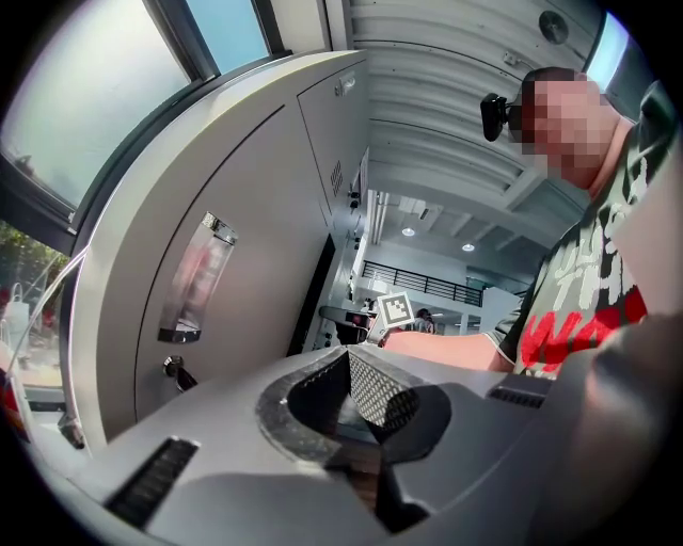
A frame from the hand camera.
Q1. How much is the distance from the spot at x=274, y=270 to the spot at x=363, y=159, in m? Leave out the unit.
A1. 0.564

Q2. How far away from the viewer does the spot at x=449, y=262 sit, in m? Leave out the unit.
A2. 5.942

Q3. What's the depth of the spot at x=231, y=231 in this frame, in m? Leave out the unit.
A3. 0.129

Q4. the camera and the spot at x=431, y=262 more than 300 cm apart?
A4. yes

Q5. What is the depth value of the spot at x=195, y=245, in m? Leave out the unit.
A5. 0.098

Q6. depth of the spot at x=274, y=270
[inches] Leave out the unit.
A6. 8.5

